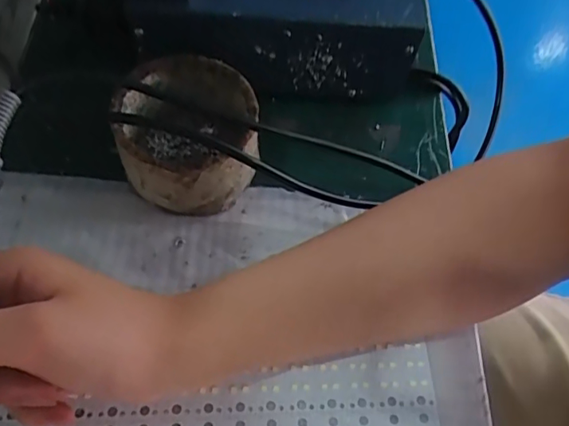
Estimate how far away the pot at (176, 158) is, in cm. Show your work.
Endpoints: (185, 54), (185, 214)
Real size ≈ 9.5 cm
Size in the image = 214 − 54 = 160 px
Focal length ≈ 520 px
Depth = focal length × real size ÷ size in the image = 520 × 9.5 ÷ 160 = 30.9 cm
